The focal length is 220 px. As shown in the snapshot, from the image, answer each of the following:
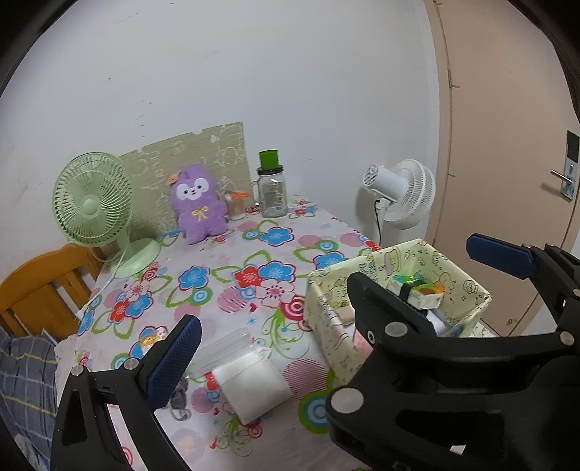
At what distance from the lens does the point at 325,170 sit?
0.803m

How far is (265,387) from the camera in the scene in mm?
225

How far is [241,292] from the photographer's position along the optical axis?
396 millimetres

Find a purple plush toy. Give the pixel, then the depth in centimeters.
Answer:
[197,202], 54.1 centimeters

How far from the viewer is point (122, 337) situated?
0.305 m

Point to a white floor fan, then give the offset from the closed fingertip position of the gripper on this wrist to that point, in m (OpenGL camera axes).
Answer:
(402, 193), offset (0.421, 0.262, -0.627)

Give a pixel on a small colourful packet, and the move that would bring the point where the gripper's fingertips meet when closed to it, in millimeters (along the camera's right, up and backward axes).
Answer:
[416, 290], offset (170, -16, -139)

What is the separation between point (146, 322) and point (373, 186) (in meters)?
0.802

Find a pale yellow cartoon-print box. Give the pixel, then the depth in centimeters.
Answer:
(366, 266), 29.1 centimeters

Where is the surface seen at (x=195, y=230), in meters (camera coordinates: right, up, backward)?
(-0.254, 0.061, -0.548)

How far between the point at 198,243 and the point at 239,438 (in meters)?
0.482

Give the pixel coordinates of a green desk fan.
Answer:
(92, 202)

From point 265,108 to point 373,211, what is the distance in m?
0.690

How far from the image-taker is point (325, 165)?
0.794 m

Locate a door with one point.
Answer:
[525, 144]

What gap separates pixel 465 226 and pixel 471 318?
1132 millimetres

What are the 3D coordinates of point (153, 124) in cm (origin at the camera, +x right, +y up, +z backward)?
(-40.2, 37.1, -47.0)

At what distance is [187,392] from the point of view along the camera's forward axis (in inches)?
9.29

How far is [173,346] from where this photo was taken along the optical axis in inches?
3.18

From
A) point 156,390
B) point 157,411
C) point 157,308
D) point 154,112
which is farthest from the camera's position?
point 154,112

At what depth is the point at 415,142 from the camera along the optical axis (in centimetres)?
92.6

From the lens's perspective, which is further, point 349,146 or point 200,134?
point 349,146

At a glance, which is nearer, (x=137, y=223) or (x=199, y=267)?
(x=199, y=267)
